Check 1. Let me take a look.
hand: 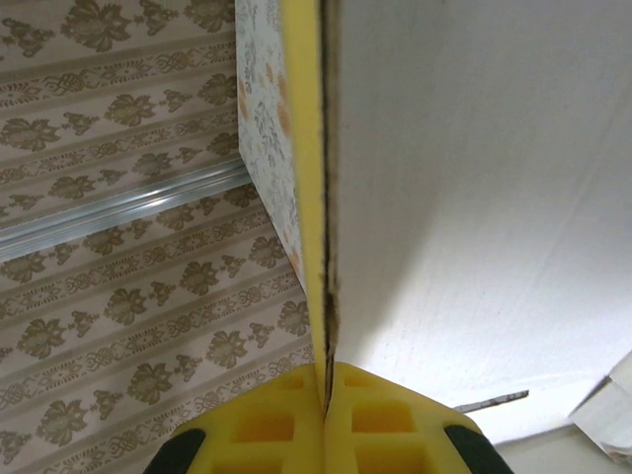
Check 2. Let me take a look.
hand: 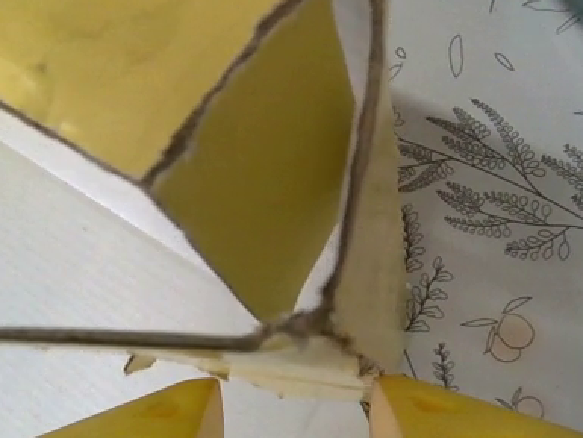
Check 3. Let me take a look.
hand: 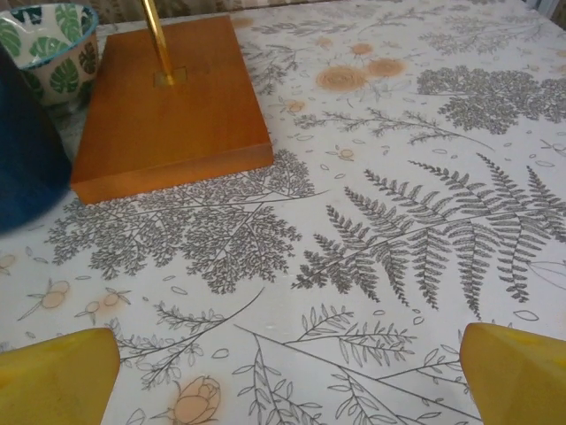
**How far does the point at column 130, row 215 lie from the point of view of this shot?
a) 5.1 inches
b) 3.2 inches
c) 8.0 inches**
c

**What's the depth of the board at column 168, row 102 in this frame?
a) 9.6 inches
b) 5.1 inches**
a

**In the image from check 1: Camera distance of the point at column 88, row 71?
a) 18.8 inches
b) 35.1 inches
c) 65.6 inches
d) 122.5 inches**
a

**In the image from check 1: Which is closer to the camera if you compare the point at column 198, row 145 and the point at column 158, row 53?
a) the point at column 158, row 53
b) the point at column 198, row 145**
a

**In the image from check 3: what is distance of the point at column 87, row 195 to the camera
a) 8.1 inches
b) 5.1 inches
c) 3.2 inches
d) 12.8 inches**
a

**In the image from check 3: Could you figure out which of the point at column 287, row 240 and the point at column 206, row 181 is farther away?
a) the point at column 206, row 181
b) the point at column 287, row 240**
a

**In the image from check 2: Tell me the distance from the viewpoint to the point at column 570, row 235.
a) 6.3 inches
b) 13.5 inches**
a

